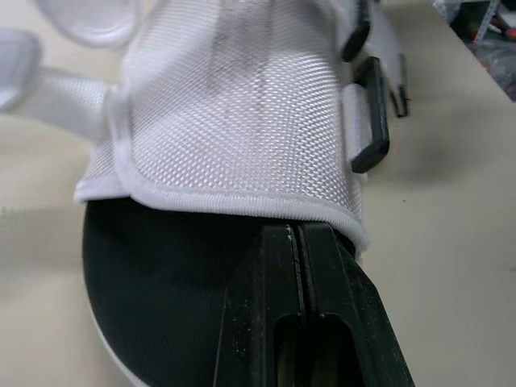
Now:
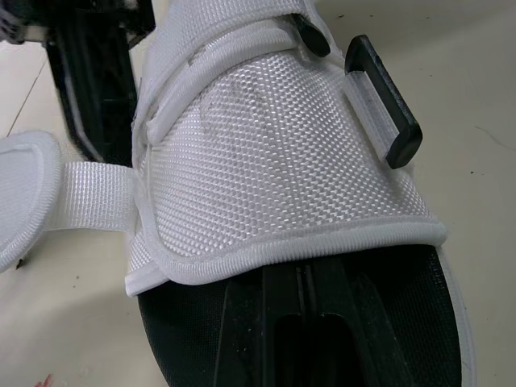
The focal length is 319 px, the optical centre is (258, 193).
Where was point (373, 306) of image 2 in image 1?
on the gripper
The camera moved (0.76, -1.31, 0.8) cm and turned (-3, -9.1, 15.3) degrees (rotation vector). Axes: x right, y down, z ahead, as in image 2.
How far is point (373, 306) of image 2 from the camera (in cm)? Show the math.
In image 1: it moves with the camera, so can't triangulate
Depth: about 6.4 cm
